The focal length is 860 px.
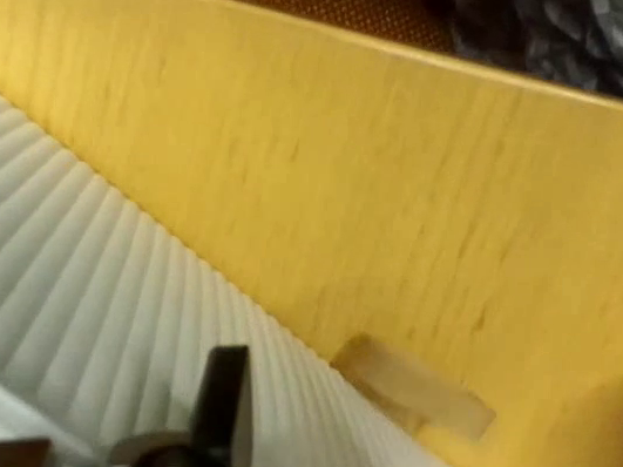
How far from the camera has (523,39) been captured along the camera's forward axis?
1.512 feet

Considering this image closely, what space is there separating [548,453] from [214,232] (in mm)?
156

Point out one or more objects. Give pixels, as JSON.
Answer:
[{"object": "loose rubber band", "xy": [418, 393]}]

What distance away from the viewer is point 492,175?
292 mm

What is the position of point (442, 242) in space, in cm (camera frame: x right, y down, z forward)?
(4.6, 0.3, 29.8)

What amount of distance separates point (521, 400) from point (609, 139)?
102 millimetres

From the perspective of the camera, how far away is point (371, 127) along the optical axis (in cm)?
28.4

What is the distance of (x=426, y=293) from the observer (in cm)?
30.3

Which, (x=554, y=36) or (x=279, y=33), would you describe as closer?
(x=279, y=33)

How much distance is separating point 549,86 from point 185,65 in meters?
0.119

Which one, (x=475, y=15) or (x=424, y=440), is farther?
(x=475, y=15)

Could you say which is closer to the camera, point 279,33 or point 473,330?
point 279,33

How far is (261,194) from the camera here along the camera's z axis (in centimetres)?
28.8

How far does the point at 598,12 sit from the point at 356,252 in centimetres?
16.7

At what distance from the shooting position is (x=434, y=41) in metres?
0.617

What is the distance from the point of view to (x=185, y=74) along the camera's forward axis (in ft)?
0.902

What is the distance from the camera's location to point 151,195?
0.286 meters

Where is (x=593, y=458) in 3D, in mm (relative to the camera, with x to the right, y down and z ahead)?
(111, 88, 331)
